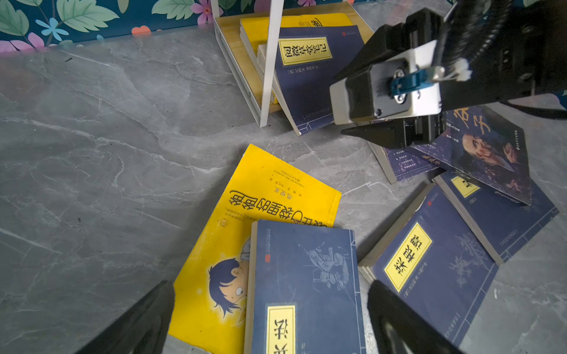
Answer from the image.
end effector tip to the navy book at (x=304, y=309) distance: 13.4 cm
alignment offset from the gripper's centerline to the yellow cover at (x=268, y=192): left by 0.2 cm and down by 4.1 cm
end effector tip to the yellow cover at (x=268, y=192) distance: 16.4 cm
